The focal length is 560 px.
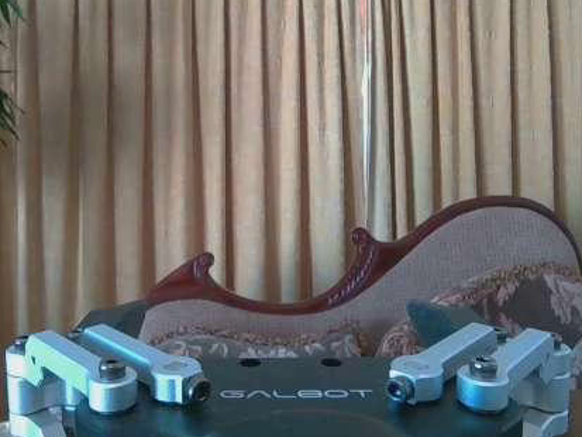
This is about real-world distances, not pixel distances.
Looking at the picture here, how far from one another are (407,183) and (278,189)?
0.604 metres

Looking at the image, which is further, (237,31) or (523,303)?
(237,31)

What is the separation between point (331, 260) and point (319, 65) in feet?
2.912

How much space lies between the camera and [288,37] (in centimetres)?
250.8

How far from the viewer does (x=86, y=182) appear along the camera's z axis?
8.068 feet

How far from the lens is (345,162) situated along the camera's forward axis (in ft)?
8.335

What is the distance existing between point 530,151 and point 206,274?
65.06 inches

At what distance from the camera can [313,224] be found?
2.559 m

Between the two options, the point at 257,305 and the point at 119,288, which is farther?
the point at 119,288

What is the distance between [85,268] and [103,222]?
8.99 inches

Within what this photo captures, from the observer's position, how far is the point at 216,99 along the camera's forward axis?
97.74 inches

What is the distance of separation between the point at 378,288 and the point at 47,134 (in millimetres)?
1593

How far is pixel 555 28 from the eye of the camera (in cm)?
265.8

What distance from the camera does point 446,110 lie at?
263.2 cm

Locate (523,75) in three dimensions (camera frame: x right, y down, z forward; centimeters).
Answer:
(109.2, -67.6, 265.3)

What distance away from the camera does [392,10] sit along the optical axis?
2.568 metres

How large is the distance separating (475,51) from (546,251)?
1.101m

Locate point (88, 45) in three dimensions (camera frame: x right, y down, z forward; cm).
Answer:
(-92.4, -78.6, 242.3)

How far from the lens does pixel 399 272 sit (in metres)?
2.036

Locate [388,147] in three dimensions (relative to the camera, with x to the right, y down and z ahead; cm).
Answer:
(44.3, -32.9, 257.6)
